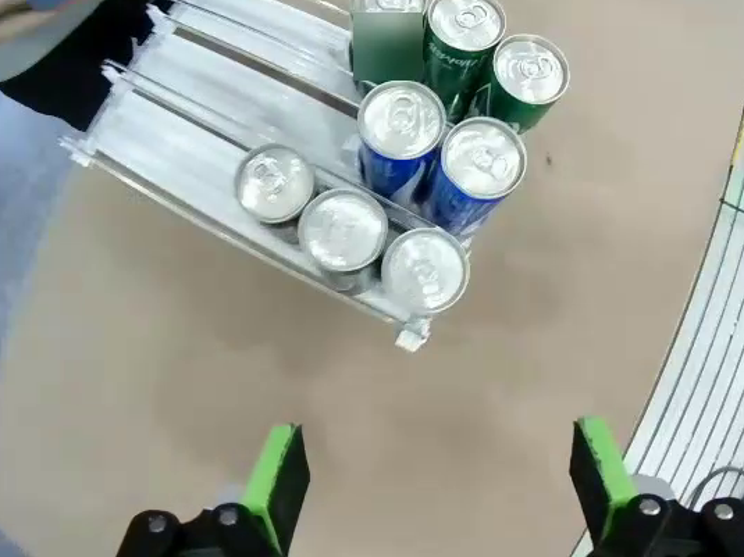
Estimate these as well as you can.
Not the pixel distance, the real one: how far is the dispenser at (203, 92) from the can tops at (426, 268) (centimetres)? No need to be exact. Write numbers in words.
Twenty-nine centimetres.
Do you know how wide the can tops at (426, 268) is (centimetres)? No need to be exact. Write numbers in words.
Five centimetres.
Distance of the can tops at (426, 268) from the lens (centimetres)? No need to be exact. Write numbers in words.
Thirty centimetres.
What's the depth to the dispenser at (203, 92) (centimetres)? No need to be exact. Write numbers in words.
Forty-one centimetres.
